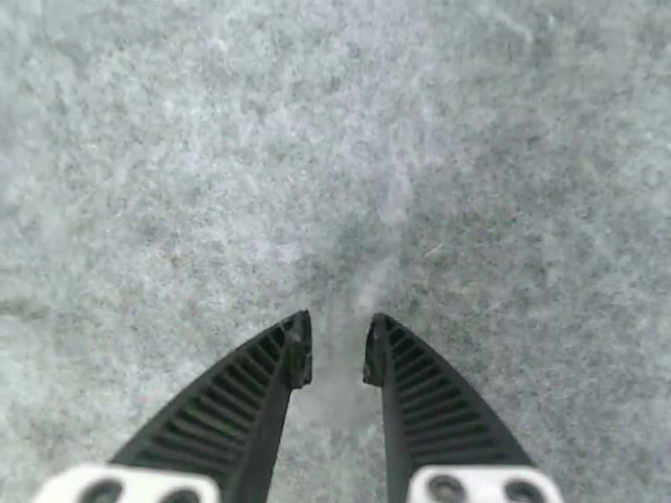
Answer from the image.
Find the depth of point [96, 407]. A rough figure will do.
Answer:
14 cm
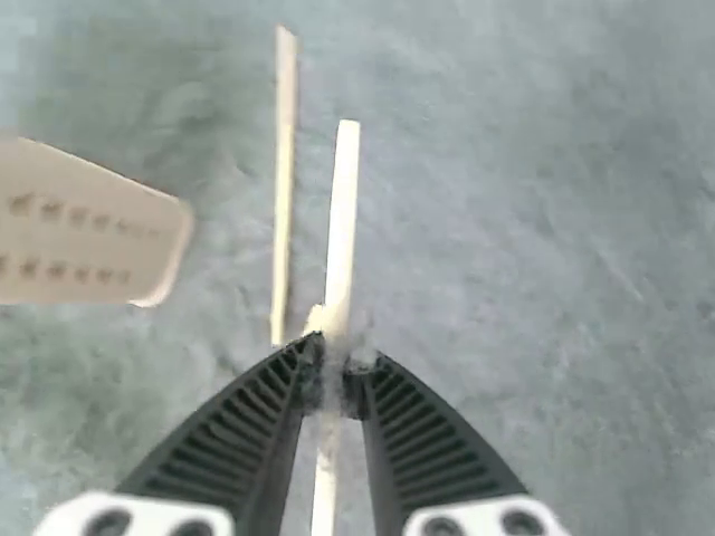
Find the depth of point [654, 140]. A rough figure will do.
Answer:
28 cm
